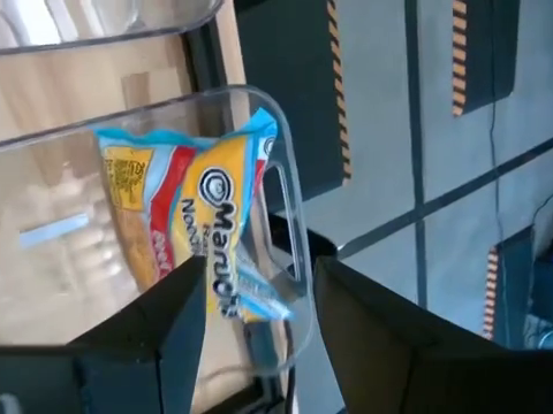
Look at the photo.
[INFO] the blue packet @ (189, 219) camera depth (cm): 20.7
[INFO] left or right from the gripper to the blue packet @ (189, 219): left
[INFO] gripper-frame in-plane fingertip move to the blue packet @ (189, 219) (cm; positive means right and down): (-3.1, 2.2)
